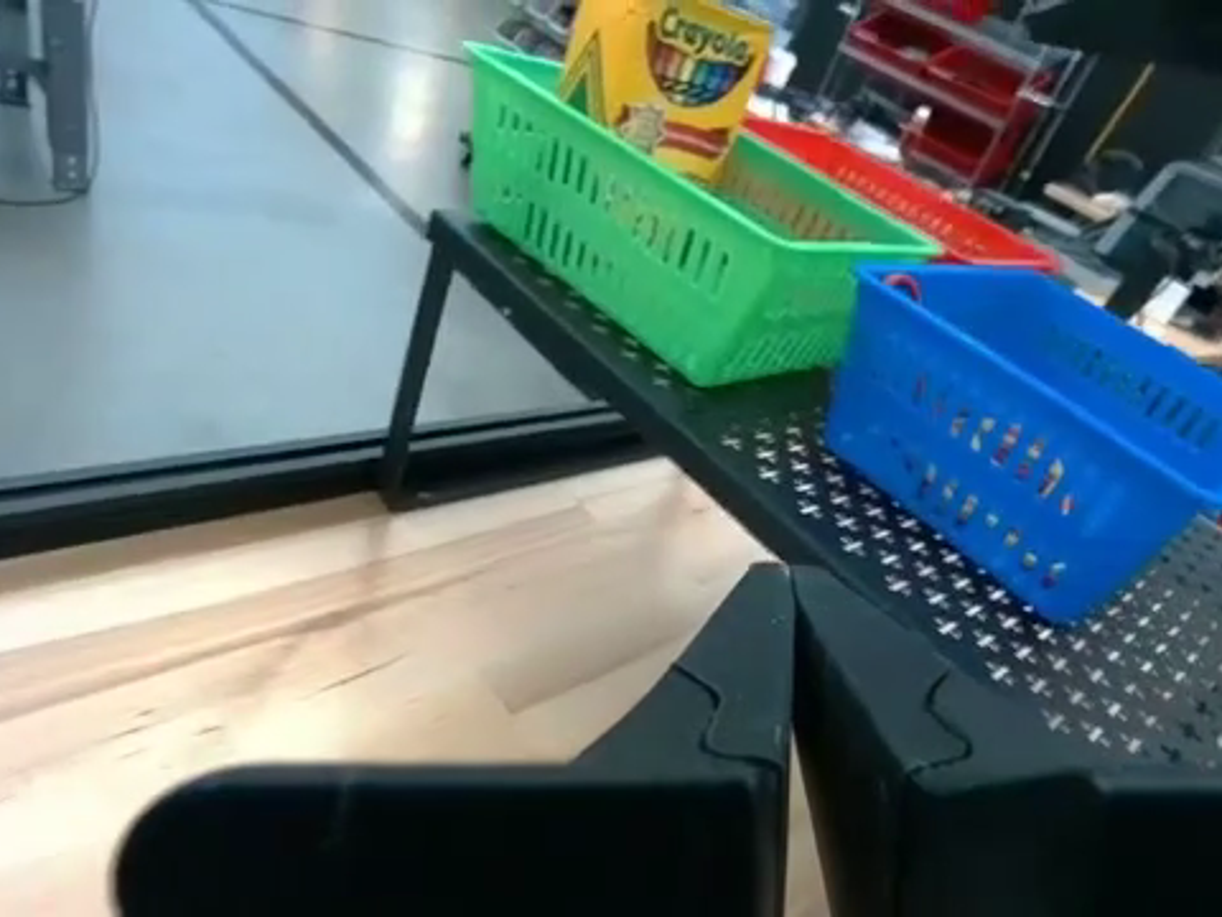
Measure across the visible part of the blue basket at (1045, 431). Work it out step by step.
Actual size ≈ 9.8 cm
Edge pixels: (850, 334), (1184, 525)
Size in pixels = √((1184 − 850)² + (525 − 334)²) = 385 px
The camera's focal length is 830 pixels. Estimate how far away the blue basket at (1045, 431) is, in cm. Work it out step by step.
Distance = focal length × actual size / size in pixels = 830 × 9.8 / 385 = 21.1 cm
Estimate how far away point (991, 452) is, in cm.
21.8
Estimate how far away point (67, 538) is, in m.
0.287
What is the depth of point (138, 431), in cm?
150.9
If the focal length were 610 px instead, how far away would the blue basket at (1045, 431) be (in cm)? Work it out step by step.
Distance = focal length × actual size / size in pixels = 610 × 9.8 / 385 = 15.5 cm
